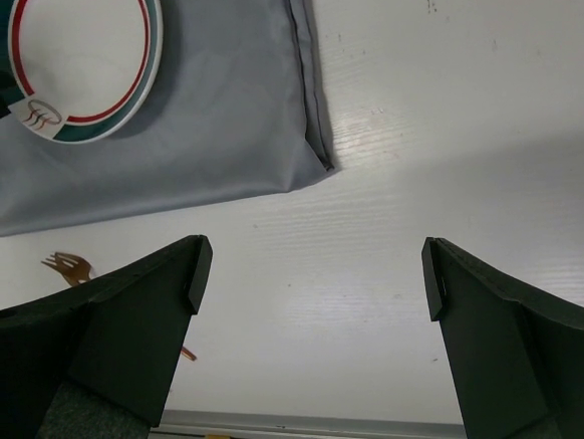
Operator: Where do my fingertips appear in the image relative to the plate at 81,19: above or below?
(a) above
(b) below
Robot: b
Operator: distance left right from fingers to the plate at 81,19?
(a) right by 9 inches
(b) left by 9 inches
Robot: b
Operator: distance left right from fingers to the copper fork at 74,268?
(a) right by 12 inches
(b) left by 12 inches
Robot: b
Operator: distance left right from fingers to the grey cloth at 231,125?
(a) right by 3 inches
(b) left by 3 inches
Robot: b
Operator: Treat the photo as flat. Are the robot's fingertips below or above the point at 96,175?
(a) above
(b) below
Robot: b
